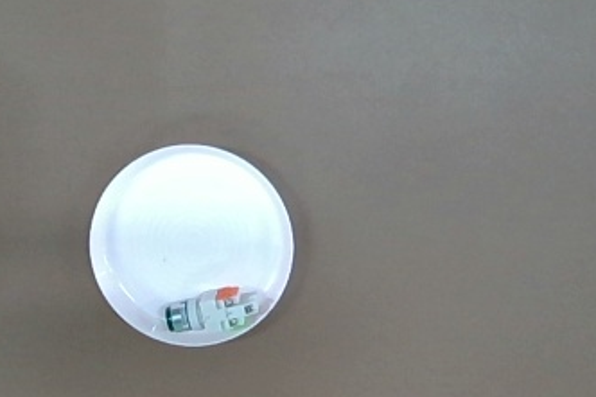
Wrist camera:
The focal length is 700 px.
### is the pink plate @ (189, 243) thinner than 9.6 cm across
Nope.

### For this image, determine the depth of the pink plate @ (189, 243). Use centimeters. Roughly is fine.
64 cm.

